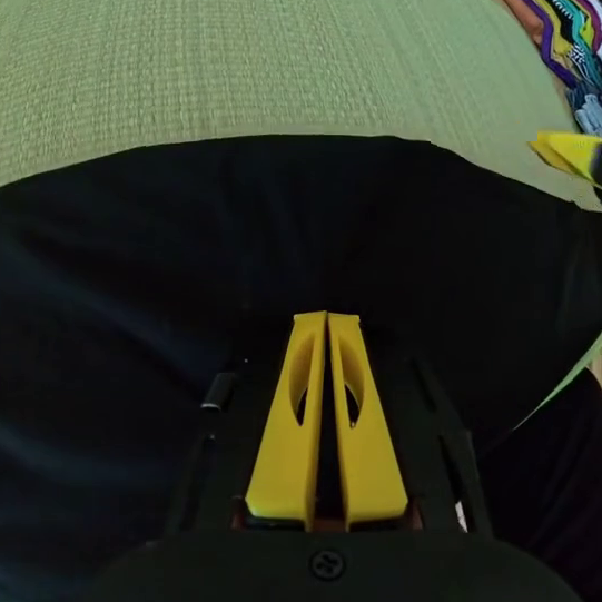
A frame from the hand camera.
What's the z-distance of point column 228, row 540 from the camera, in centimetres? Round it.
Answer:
I'd say 5 cm.
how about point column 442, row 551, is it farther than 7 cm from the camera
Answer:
No
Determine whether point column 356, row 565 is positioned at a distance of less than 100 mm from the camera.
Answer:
Yes
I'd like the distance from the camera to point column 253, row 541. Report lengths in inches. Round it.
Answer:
About 2 in from the camera.
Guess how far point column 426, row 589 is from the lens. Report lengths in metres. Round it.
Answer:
0.04 m, roughly.
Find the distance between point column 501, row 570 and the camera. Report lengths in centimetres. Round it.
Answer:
Roughly 4 cm from the viewpoint.
